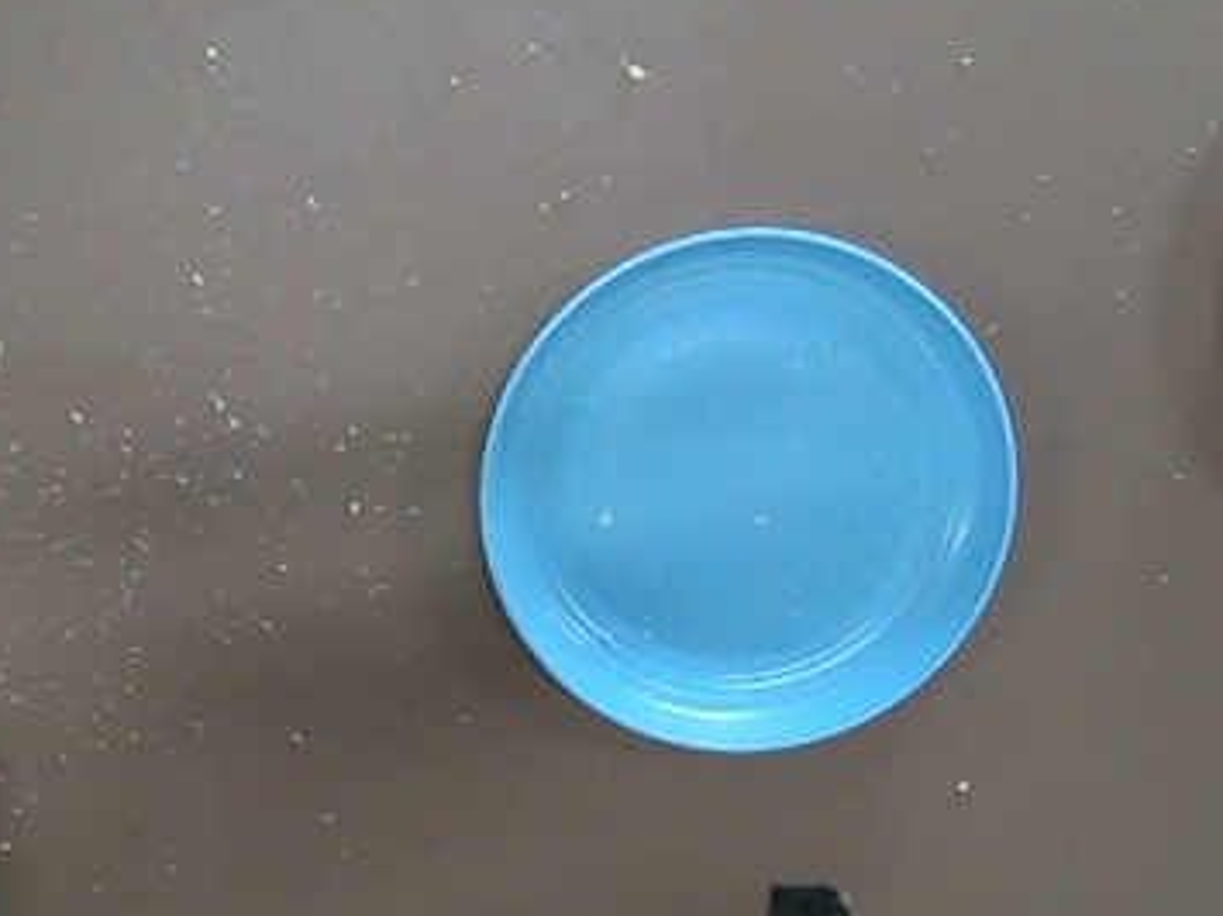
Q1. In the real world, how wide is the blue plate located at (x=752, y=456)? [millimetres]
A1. I'd estimate 197 millimetres.

